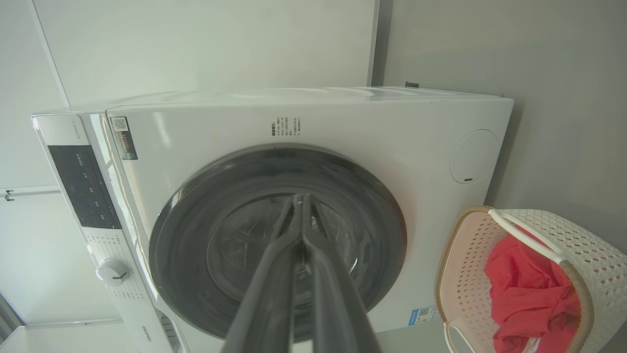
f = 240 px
Estimate how far from the lens point (531, 211) is. Measure in cm. 38.5 cm.
